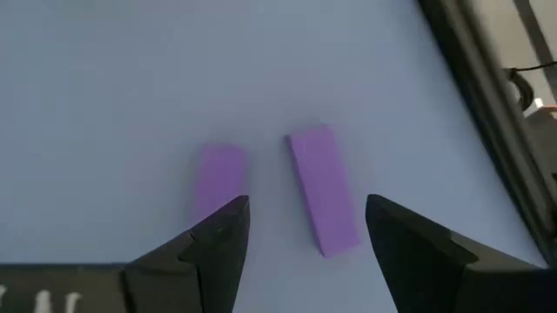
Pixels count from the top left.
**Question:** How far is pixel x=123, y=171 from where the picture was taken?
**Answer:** Its depth is about 161 millimetres.

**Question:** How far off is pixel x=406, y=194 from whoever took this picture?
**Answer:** I'd say 189 millimetres.

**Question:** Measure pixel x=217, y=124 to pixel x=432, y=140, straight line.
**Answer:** Straight line: 142 millimetres.

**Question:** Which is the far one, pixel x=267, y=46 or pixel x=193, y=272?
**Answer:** Pixel x=267, y=46 is deeper.

